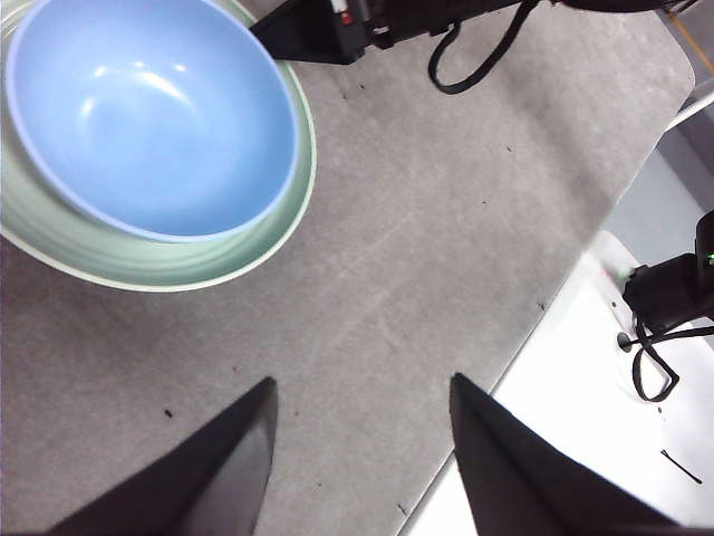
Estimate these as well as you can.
[request] If someone accidentally deleted half the image and the part of the green plate located at (42, 226) survived, which half went, right or left?
[reply] Right
[request] If the hand sits mid-frame, which side of it, right or left, has less room to spare because of the blue bowl located at (152, 112)?
[reply] Left
